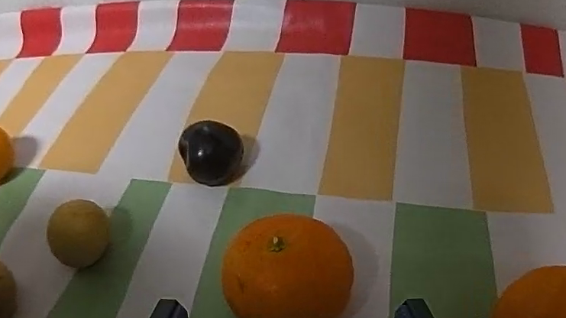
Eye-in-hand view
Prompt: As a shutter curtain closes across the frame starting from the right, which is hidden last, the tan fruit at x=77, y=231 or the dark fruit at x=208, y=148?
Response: the tan fruit

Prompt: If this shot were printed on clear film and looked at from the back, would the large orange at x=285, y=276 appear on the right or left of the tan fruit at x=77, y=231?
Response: left

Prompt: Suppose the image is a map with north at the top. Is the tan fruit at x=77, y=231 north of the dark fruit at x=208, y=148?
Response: no

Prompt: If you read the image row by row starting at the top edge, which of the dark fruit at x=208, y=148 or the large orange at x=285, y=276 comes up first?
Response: the dark fruit

